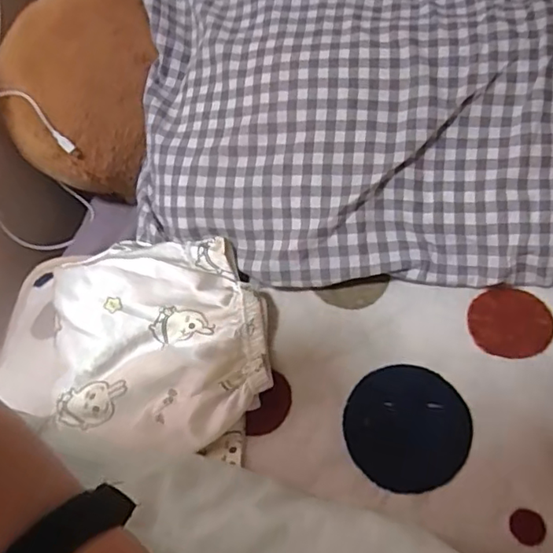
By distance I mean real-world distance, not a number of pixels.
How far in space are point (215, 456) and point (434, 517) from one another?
194 mm

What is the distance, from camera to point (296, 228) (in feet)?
1.849

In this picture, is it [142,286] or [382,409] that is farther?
[142,286]

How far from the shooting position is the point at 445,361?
1.664 ft

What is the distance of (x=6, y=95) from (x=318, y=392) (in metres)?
0.459

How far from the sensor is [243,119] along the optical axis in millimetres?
588

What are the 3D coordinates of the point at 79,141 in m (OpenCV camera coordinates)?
(-0.211, -0.148, 0.641)

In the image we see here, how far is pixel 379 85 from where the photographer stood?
1.804 ft

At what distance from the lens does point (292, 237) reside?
1.853ft

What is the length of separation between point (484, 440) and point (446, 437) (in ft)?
0.104

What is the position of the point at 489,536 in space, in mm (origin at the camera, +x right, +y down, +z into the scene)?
(166, 201, 425)

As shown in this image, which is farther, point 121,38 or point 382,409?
point 121,38

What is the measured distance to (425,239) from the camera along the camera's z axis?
543 millimetres

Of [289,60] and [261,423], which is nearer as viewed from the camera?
[261,423]

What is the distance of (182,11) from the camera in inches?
26.80

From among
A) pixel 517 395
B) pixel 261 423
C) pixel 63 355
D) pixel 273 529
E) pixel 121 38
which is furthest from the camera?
pixel 121 38

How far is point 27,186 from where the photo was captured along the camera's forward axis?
2.403ft

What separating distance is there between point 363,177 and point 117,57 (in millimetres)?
325

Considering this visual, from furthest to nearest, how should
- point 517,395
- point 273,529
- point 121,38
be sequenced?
point 121,38 > point 517,395 > point 273,529

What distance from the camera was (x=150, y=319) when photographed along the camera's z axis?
0.589m

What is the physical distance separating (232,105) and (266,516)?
40.0cm

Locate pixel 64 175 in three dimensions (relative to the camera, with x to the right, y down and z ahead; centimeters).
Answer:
(-23.8, -11.7, 67.7)

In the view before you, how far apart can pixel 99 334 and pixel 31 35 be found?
0.323 meters
